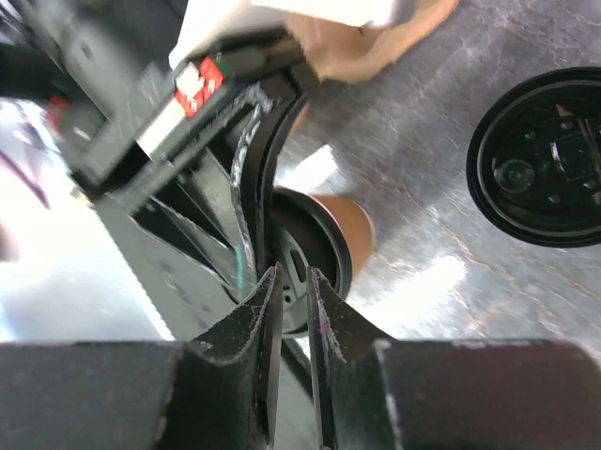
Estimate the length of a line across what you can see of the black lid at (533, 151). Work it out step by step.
Actual span ≈ 8.6 cm
Endpoints: (533, 78), (533, 243)
Apparent span = 243 - 78 = 165 px
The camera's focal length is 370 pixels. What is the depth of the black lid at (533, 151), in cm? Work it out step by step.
Depth = focal length * actual span / apparent span = 370 * 8.6 / 165 = 19.3 cm
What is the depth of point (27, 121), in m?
0.475
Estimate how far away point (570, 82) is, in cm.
18.1
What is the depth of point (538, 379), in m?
0.032
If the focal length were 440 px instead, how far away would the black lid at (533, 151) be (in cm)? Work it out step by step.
Depth = focal length * actual span / apparent span = 440 * 8.6 / 165 = 22.9 cm
